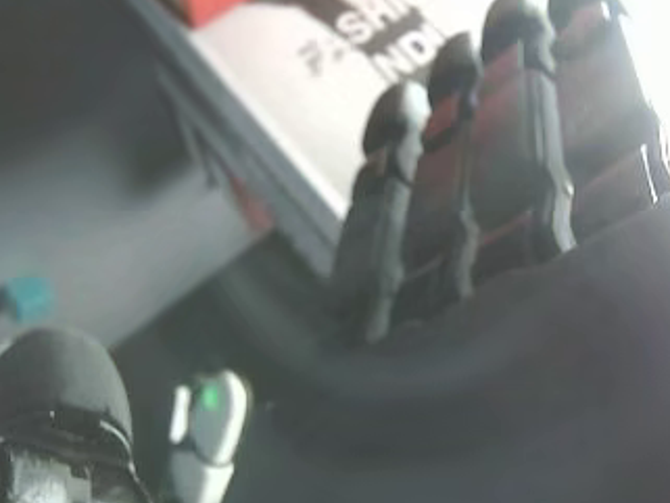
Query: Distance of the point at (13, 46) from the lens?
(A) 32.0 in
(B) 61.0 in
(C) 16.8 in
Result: C
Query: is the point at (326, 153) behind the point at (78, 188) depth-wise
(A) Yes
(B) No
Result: B
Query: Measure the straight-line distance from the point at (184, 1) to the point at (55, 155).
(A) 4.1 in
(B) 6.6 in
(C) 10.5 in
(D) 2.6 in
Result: C
